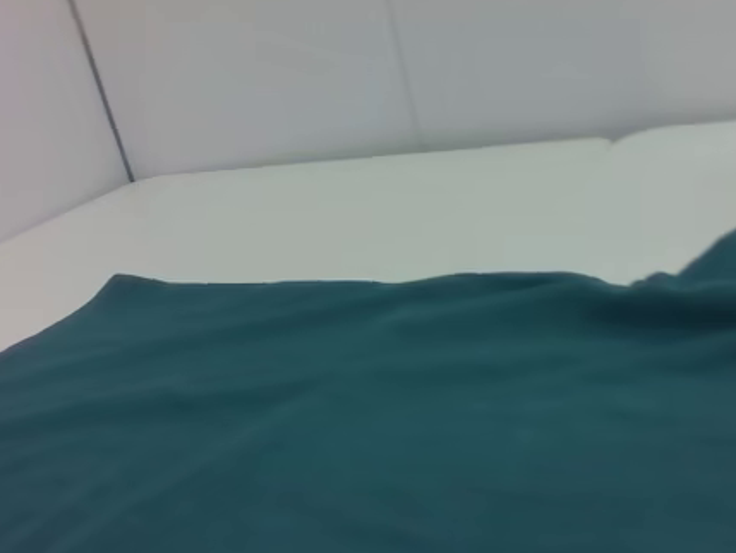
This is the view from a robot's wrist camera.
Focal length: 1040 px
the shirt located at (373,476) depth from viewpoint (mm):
439
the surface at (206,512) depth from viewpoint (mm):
445
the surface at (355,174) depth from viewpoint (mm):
989
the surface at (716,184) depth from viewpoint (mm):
698
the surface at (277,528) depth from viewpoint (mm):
419
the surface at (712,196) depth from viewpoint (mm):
677
